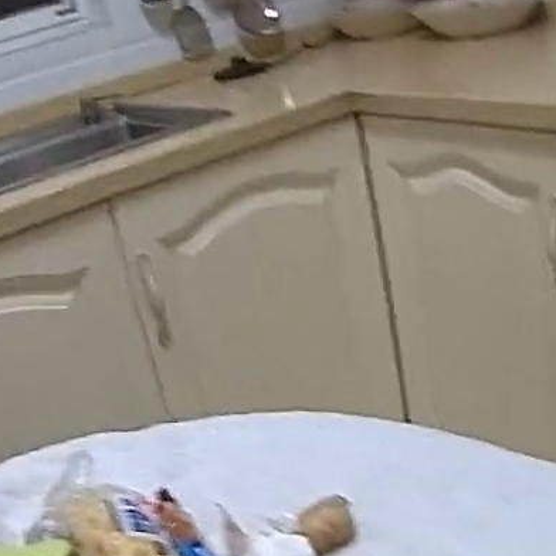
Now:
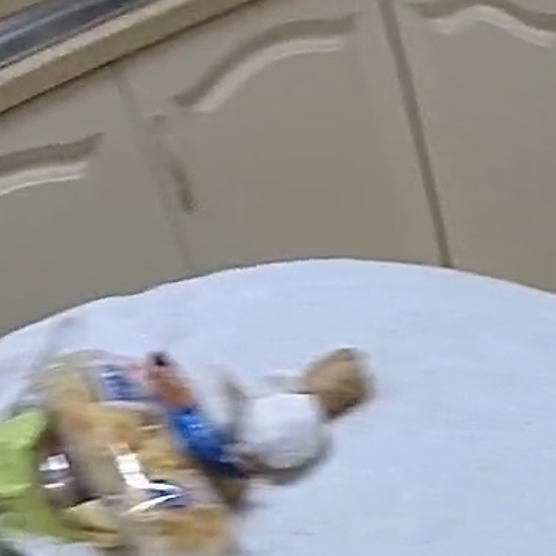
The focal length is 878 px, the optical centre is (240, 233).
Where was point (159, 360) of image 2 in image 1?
[164, 496]
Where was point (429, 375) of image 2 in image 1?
[406, 522]
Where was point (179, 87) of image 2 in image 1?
[165, 228]
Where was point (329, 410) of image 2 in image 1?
[319, 550]
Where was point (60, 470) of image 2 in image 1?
out of view
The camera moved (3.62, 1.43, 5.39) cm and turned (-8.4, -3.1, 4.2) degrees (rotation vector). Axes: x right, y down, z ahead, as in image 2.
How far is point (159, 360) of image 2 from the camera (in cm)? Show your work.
In image 1: (164, 496)
Lens distortion: too large to triangulate
Depth ≈ 47.4 cm
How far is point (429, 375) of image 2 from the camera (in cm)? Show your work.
In image 1: (406, 522)
Lens distortion: too large to triangulate
Depth ≈ 44.3 cm
